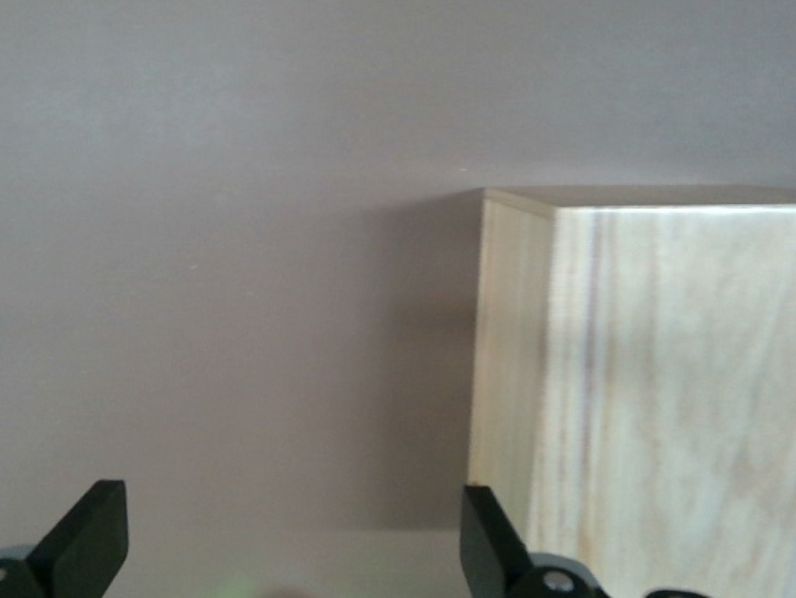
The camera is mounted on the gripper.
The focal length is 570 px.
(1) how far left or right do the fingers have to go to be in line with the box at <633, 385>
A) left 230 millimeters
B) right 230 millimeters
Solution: B
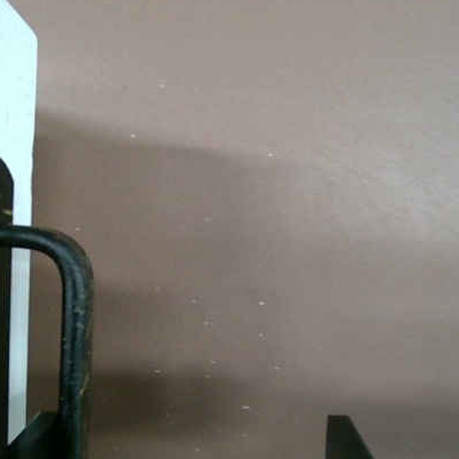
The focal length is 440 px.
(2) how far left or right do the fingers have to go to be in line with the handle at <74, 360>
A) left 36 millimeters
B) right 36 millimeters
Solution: A
